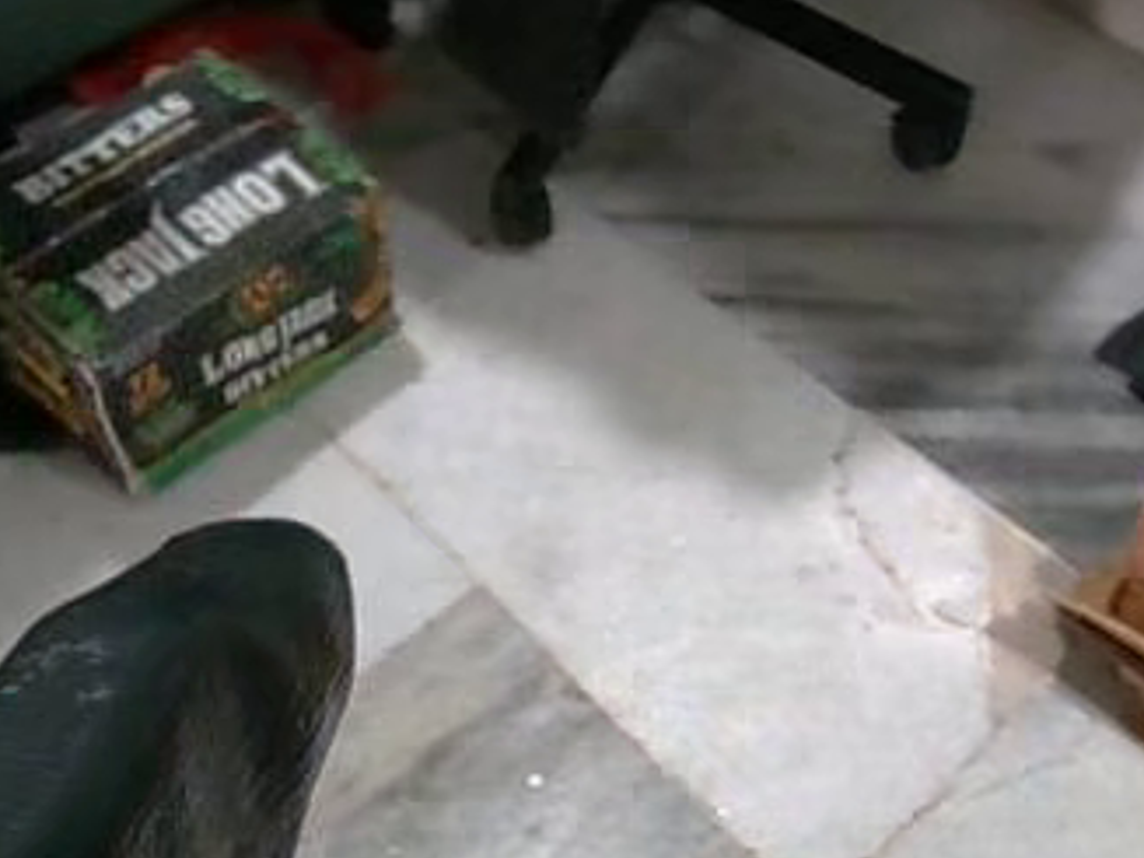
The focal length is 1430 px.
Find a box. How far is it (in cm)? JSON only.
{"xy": [173, 257], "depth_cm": 88.8}
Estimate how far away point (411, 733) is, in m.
0.861
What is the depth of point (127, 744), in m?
0.066
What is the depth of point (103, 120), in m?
0.941
